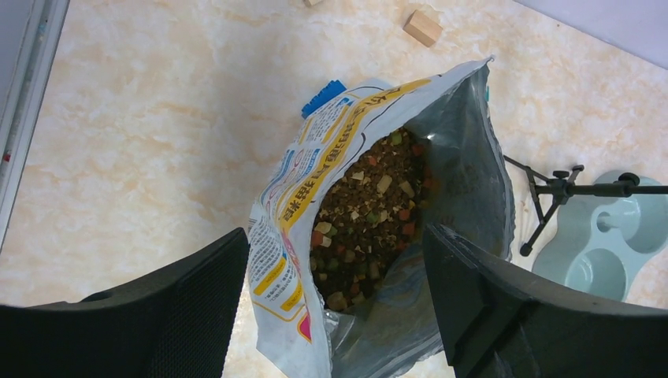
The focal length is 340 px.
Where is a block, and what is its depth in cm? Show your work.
Location: (423, 27)
Edges: (408, 18), (437, 38)
Span in pixels = √((437 - 408)² + (38 - 18)²) = 35 px
Real span ≈ 5.2 cm
Depth = focal length × real span / span in pixels = 340 × 5.2 / 35 = 50.5 cm
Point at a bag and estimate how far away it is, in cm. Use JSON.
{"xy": [369, 342], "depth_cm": 23.3}
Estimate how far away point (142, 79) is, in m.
0.43
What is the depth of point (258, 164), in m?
0.47
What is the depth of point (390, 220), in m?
0.38
